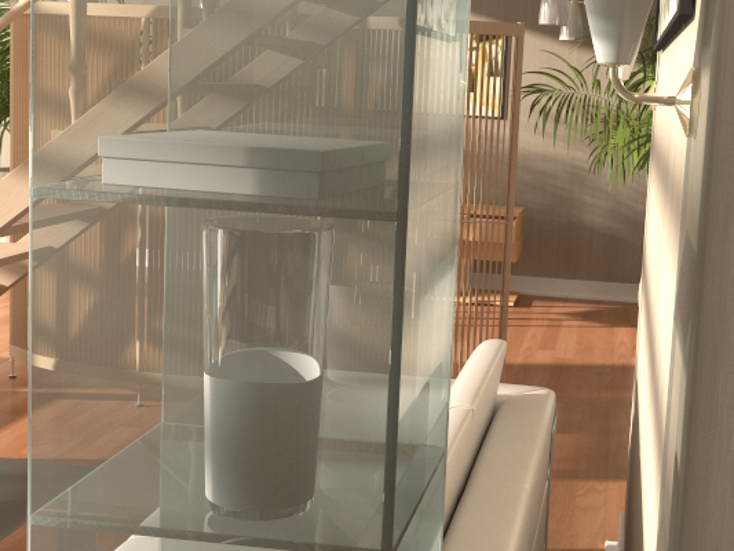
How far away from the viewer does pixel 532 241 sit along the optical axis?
8.19m

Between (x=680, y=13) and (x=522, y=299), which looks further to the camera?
(x=522, y=299)

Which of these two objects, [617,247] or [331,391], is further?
[617,247]

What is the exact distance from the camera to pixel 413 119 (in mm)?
1093

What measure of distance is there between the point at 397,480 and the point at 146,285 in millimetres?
296

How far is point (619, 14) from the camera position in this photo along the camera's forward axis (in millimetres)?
1336

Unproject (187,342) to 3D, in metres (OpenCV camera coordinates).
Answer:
(-0.17, 0.06, 1.16)

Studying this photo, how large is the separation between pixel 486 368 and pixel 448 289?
150cm

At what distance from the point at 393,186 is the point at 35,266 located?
1.16ft

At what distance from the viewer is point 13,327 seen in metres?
5.53

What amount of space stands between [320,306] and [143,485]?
25 centimetres

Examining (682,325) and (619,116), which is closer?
(682,325)

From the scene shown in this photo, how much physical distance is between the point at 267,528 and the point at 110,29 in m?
0.48

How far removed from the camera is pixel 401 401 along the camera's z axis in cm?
114

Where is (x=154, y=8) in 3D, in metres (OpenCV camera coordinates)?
(-0.19, -0.24, 1.12)

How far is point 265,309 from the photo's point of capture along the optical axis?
1.14 metres

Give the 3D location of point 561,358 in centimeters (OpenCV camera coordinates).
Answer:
(101, 44, 633)

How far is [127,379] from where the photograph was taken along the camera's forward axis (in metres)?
1.18

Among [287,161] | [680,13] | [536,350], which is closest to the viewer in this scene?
[287,161]

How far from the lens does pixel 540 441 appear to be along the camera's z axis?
2.88m

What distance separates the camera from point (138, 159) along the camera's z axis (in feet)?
3.75

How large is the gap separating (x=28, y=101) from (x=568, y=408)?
2.67m

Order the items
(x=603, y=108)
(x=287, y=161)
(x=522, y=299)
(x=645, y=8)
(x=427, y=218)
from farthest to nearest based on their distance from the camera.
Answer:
(x=522, y=299) > (x=603, y=108) > (x=645, y=8) > (x=427, y=218) > (x=287, y=161)
